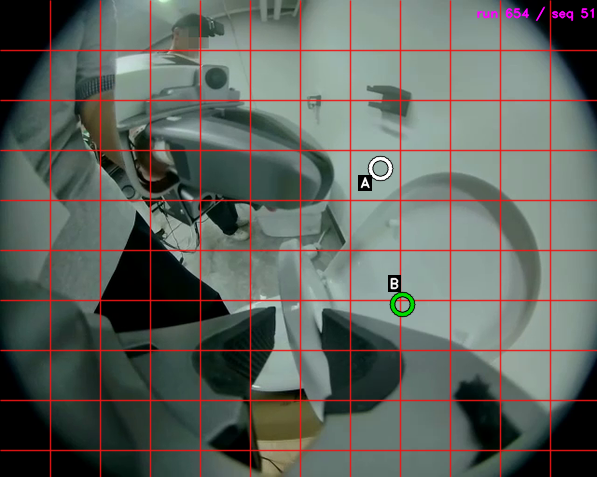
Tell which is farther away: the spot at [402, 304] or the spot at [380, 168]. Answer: The spot at [380, 168]
